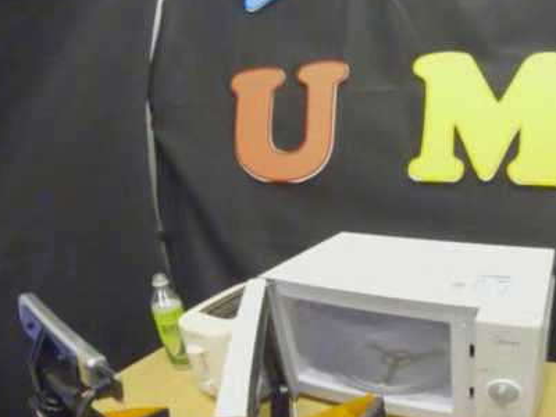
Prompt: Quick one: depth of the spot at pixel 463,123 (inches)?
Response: The spot at pixel 463,123 has a depth from the camera of 32.4 inches.

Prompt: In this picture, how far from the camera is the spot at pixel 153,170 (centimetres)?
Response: In camera coordinates, the spot at pixel 153,170 has a depth of 131.2 centimetres.

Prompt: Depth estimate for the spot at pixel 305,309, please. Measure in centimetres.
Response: Measured from the camera, the spot at pixel 305,309 is 75.7 centimetres away.

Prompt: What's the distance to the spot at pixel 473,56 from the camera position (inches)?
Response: The spot at pixel 473,56 has a depth from the camera of 31.2 inches.

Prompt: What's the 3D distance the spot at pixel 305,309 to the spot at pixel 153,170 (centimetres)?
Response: The spot at pixel 153,170 lies at a distance from the spot at pixel 305,309 of about 77.1 centimetres.

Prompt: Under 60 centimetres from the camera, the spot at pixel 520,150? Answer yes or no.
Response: no

